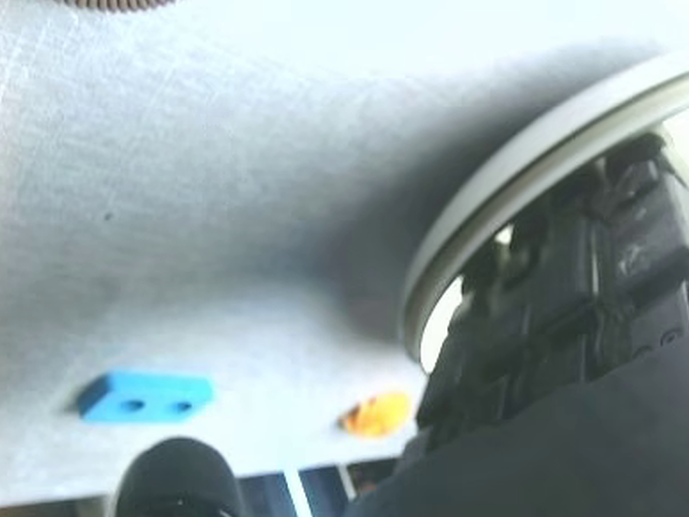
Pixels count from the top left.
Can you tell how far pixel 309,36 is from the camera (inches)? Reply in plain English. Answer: Measured from the camera, pixel 309,36 is 5.6 in away.
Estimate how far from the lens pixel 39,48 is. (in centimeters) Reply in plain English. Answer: From where the picture was taken, pixel 39,48 is about 12.6 cm away.
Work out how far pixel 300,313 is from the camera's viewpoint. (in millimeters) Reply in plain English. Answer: Pixel 300,313 lies at roughly 236 mm from the camera.
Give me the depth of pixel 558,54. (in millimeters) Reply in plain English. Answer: The distance from the camera to pixel 558,54 is 170 mm.
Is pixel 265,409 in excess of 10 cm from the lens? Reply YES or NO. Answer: YES
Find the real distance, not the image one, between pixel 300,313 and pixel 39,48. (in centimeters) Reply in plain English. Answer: Straight-line distance, pixel 300,313 to pixel 39,48: 13.1 cm.
